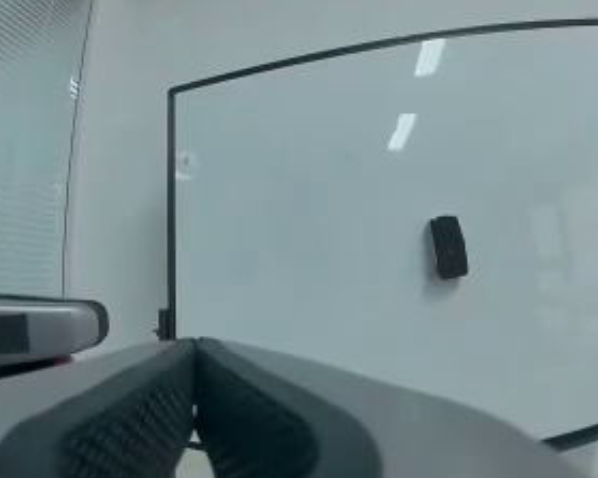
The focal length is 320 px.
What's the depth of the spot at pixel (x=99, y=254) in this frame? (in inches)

Its depth is about 37.6 inches.

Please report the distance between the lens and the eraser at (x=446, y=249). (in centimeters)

Its depth is about 65.9 centimeters.

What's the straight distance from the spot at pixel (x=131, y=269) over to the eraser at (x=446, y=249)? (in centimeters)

Roughly 99.9 centimeters in a straight line.

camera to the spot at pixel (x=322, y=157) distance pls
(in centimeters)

The spot at pixel (x=322, y=157) sits about 73.6 centimeters away.

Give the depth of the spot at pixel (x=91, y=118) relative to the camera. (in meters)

Roughly 0.919 meters.

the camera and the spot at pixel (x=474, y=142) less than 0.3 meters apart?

no

